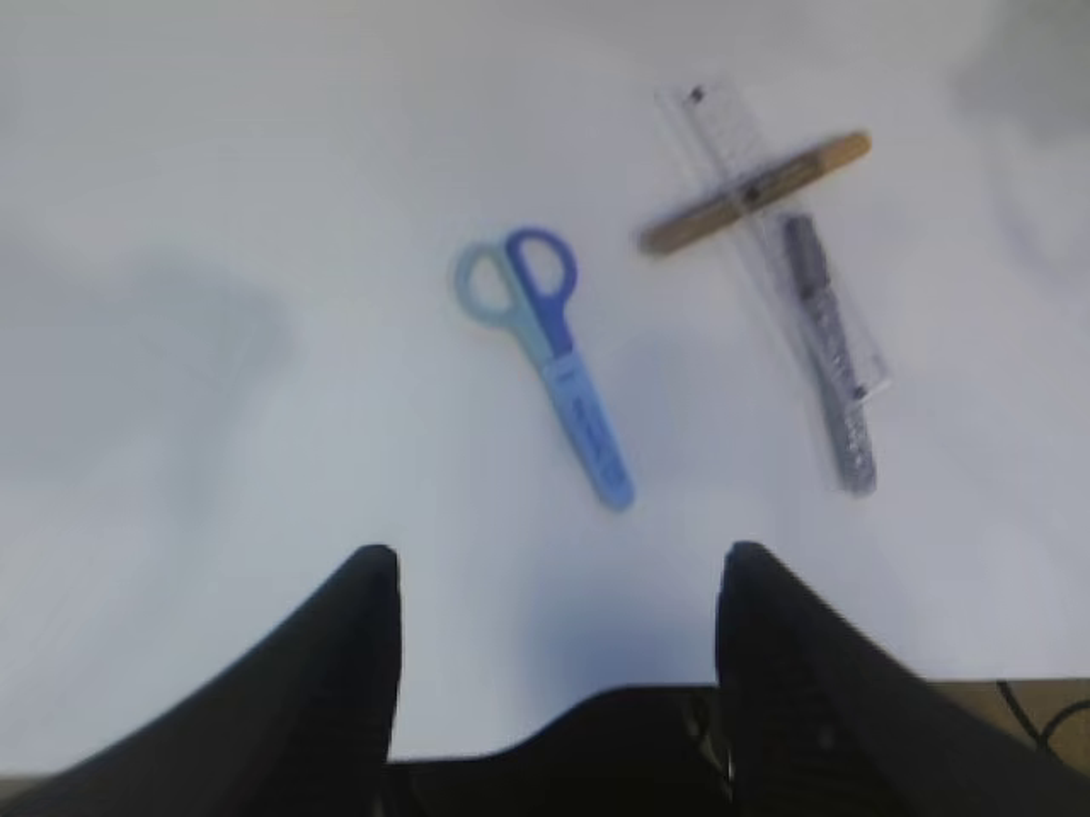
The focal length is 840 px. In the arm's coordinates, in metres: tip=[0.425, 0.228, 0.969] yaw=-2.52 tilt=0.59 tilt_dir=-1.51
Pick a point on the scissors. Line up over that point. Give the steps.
Scissors: pixel (532, 315)
Where the gripper would land: (372, 528)
Offset right in the picture: about 0.059 m
Offset up in the picture: about 0.083 m
Picture right, in the arm's axes = (cos(yaw), sin(yaw)) = (cos(-2.52), sin(-2.52)) = (-0.813, -0.582)
Picture up, in the arm's axes = (-sin(yaw), cos(yaw)) = (0.582, -0.813)
Move = offset right * picture right + offset up * picture up = 0.059 * (-0.813, -0.582) + 0.083 * (0.582, -0.813) = (0.000, -0.102) m
Target = tip + move = (0.425, 0.228) + (0.000, -0.102) = (0.425, 0.126) m
Distance to move = sqrt(0.000^2 + (-0.102)^2) = 0.102 m
Lined up before moving (within 0.02 m)? 0.102 >= 0.02, so no
